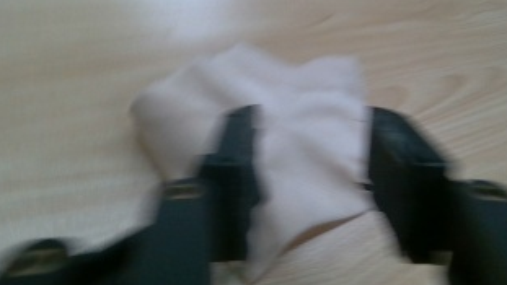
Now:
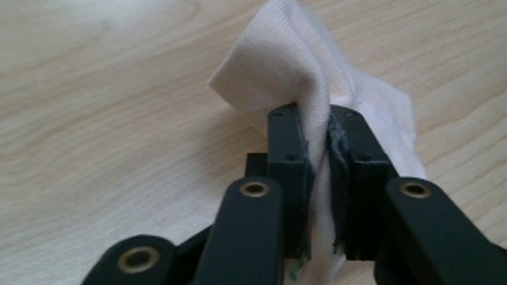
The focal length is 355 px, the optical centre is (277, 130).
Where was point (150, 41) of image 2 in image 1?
hidden
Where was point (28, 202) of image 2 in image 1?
[306, 253]
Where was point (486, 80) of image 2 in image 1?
out of view
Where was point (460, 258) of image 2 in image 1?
on the gripper
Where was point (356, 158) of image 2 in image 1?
on the gripper
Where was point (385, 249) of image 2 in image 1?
on the gripper
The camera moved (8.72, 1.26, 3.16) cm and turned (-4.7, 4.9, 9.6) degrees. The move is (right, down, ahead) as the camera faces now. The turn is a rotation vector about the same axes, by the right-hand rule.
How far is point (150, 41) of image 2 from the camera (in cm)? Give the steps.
Match in image 1: hidden, so can't triangulate
Estimated depth ≈ 15.5 cm
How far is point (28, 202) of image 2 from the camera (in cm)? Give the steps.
Match in image 1: (306, 253)
Lens distortion: small
Corrected for the turn = (306, 253) rotated by (4.7, -4.9, -9.6) degrees = (292, 217)
Shift in x = 292 − 28 = 264 px
Pixels from centre = 292 − 277 = 15 px
Depth = (focal length × move right − pixels from centre × move ahead) / shift = (355 × 8.72 − 15 × 3.16) / 264 = (3095.6 − 47.4) / 264 = 3048.2 / 264 = 11.5 cm
